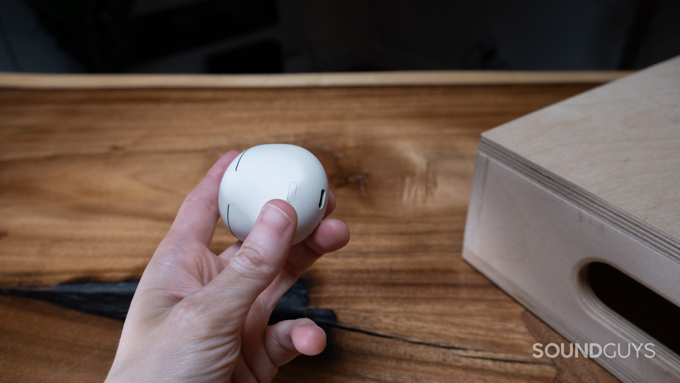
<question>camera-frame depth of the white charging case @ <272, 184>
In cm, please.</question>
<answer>From the viewpoint of this photo, the white charging case @ <272, 184> is 30 centimeters away.</answer>
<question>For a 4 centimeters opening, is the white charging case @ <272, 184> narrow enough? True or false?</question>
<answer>false</answer>
